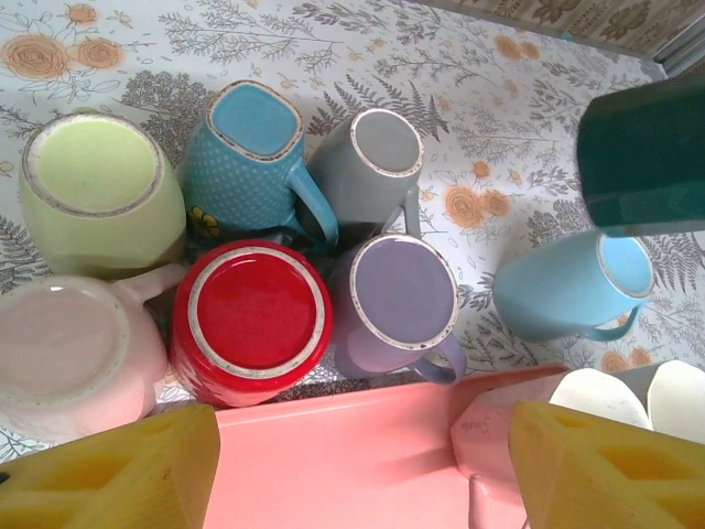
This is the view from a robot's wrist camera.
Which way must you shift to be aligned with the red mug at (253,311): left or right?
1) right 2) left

2

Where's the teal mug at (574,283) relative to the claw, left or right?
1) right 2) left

1

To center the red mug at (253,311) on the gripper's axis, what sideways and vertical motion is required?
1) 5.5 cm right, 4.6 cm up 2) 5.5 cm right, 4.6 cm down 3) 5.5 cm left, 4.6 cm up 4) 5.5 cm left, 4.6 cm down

4

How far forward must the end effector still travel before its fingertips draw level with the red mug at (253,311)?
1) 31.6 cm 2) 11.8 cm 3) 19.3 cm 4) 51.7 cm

2

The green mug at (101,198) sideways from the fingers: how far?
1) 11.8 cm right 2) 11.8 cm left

2

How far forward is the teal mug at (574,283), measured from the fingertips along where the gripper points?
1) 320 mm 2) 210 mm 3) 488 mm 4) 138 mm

2

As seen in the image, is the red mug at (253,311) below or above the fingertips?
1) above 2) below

1

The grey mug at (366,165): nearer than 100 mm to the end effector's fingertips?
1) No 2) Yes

1

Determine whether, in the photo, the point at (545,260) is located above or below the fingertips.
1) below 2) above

2

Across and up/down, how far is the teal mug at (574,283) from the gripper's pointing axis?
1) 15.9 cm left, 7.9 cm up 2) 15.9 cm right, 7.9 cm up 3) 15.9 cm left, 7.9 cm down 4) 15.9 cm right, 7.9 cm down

4

